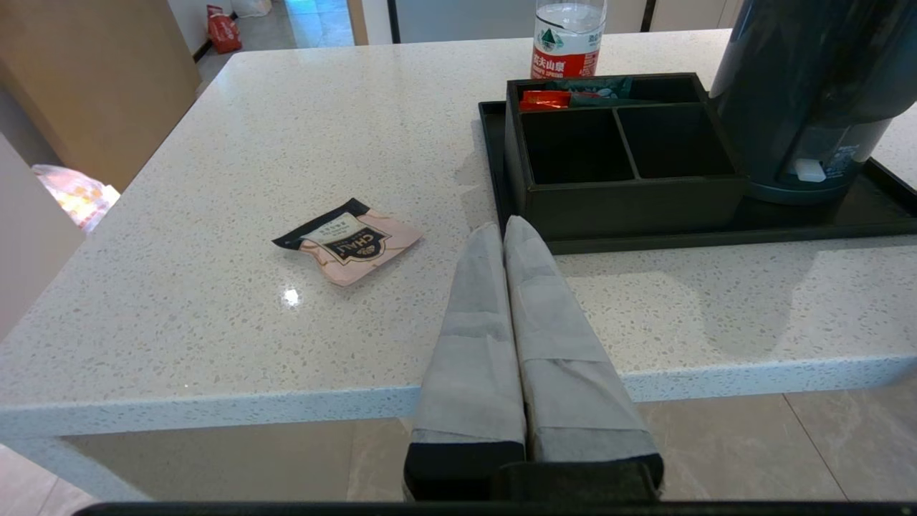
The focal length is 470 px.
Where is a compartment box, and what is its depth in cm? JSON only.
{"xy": [625, 169], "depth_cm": 35.4}
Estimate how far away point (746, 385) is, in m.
0.314
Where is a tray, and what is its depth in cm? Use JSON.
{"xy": [877, 208], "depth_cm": 39.9}
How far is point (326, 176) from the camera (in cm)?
46.8
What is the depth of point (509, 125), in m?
0.389
